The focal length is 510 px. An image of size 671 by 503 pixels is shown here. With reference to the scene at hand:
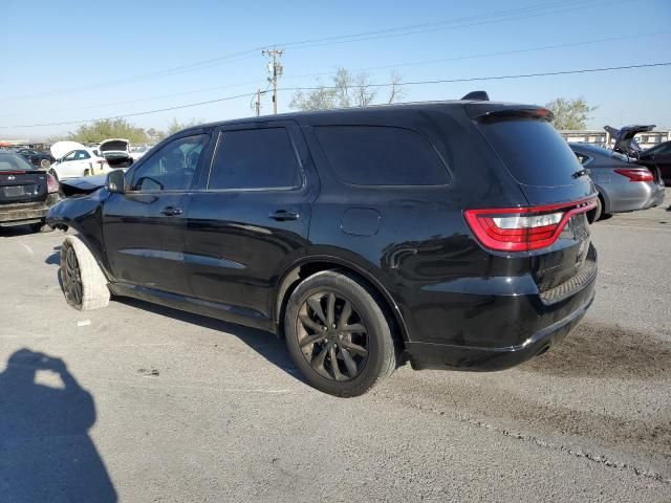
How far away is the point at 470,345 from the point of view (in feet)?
8.89

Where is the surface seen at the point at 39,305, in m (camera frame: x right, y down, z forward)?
(-3.17, 0.58, 5.41)

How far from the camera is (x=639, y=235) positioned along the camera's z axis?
27.3ft

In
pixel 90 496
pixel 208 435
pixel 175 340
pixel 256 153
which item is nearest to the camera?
pixel 90 496

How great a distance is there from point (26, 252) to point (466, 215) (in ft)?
26.8

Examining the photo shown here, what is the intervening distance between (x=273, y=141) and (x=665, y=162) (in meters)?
13.9

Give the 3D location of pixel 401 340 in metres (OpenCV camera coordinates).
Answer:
(0.39, 0.53, 3.04)

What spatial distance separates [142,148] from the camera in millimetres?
35656

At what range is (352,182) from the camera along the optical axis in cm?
305

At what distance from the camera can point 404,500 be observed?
2307 mm

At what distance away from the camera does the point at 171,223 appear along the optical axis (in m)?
4.02

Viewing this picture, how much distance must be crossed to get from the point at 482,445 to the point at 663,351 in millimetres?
1998

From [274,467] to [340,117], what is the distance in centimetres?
210

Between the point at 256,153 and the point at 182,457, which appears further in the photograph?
the point at 256,153

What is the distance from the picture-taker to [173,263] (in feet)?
13.3

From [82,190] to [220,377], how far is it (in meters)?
3.43

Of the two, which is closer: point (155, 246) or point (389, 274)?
point (389, 274)

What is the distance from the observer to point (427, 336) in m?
2.81

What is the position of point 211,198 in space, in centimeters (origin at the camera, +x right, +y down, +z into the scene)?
(-93, -39, 377)

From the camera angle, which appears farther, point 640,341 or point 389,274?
point 640,341

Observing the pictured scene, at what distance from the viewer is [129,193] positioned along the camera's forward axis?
4457 millimetres

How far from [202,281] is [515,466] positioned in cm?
248

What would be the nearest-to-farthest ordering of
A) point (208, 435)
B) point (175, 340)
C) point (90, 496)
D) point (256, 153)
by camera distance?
point (90, 496) < point (208, 435) < point (256, 153) < point (175, 340)
